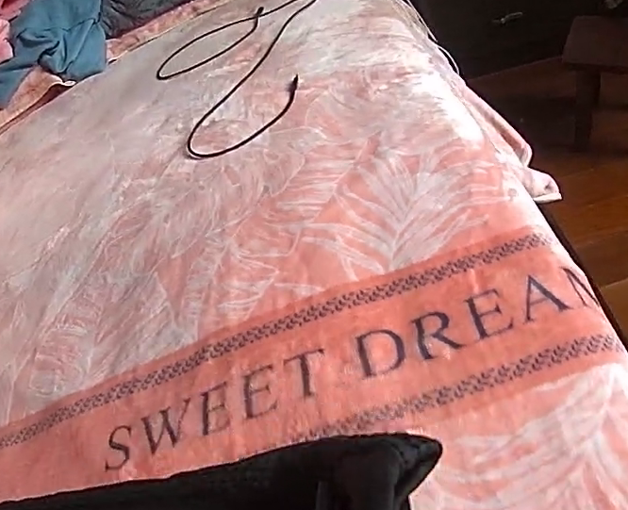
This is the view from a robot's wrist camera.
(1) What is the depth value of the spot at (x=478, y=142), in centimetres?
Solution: About 55.8 centimetres.
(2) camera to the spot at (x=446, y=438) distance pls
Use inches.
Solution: I'd say 13.4 inches.
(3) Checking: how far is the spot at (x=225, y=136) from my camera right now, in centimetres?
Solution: 71.3 centimetres, roughly.
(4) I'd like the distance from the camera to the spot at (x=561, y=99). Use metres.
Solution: Approximately 1.320 metres.
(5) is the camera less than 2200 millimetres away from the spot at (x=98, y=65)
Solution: Yes.
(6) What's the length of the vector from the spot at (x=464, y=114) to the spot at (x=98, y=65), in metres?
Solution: About 0.948 metres apart.
